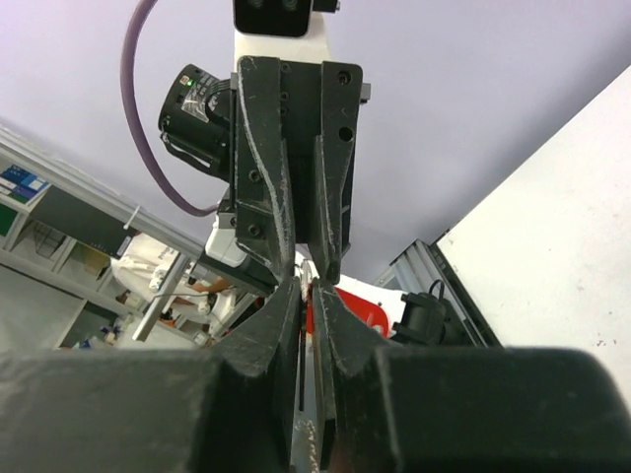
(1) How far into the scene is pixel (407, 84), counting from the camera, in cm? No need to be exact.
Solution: 69
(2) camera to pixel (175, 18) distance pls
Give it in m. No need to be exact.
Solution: 0.61
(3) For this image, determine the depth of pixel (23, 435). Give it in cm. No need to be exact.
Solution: 3
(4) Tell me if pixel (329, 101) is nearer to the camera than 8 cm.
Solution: no
